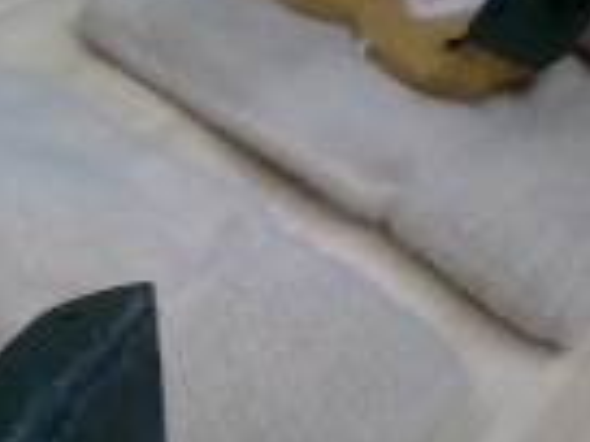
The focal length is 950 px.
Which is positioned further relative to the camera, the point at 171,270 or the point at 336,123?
the point at 336,123

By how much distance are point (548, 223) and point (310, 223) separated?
2.17 inches

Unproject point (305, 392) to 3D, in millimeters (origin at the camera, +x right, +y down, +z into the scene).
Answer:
(2, 30, 165)

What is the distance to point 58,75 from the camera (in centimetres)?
25.5

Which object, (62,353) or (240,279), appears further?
(240,279)

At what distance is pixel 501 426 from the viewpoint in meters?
0.183

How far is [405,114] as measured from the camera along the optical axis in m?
0.236

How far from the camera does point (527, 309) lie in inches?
7.78

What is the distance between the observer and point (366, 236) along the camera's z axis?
0.722 ft

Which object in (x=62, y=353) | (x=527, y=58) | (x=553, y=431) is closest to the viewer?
(x=62, y=353)

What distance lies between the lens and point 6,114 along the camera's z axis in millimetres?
219

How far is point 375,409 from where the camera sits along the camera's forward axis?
16.5cm

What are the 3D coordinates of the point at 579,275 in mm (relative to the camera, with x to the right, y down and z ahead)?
(63, 12, 202)

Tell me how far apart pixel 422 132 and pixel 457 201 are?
0.024 m

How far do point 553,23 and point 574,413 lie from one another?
89 mm

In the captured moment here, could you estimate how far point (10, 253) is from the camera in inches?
7.06

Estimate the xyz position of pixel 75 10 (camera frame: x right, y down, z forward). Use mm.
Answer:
(-60, -59, 278)

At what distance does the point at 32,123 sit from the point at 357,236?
0.251ft

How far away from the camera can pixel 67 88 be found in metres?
0.251

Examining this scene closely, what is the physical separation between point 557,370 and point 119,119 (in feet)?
0.408

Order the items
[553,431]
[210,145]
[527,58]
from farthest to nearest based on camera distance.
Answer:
1. [210,145]
2. [527,58]
3. [553,431]
